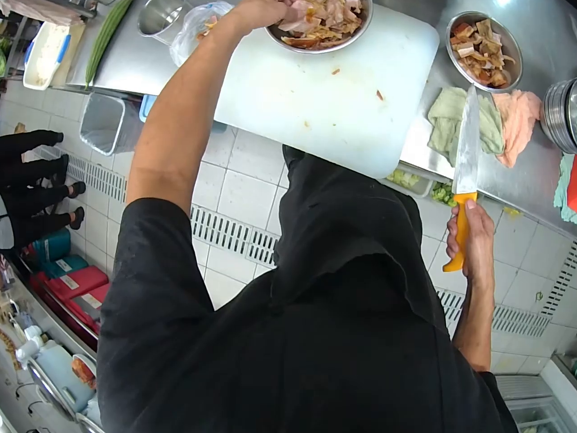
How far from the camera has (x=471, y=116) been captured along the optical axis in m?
0.351

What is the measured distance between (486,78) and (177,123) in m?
0.537

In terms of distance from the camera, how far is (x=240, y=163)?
146.2cm

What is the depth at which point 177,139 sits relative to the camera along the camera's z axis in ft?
0.898

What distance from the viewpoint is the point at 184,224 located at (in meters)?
0.257

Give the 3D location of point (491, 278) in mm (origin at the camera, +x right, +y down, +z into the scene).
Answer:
(307, 99, 331)

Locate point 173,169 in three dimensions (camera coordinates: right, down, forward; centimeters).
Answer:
(-12.6, -5.0, 27.9)

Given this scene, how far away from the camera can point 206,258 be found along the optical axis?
64.14 inches

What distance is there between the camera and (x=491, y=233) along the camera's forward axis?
33.4 cm

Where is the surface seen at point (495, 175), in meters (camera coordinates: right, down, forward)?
(0.426, -0.084, 0.449)

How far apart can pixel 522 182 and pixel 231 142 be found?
1.325m

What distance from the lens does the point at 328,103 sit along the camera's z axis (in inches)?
18.77

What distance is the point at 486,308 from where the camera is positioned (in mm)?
329

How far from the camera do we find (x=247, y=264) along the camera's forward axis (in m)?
1.547

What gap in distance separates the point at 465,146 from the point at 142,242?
45.7cm
